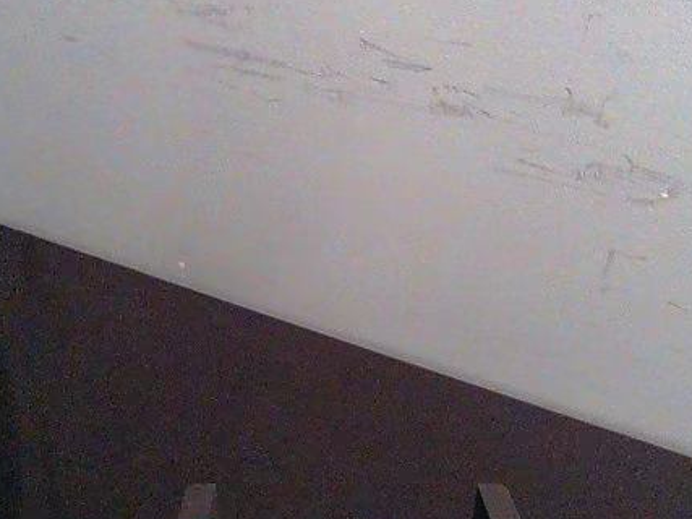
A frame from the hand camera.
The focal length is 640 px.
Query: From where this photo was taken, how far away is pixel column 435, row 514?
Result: 0.317 metres
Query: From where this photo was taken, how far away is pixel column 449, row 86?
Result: 0.341 metres
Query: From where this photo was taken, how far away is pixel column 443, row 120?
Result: 0.349 metres
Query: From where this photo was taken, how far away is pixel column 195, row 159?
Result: 0.393 metres
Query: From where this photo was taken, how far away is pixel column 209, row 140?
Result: 0.385 metres
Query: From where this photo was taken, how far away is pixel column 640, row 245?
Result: 0.355 metres
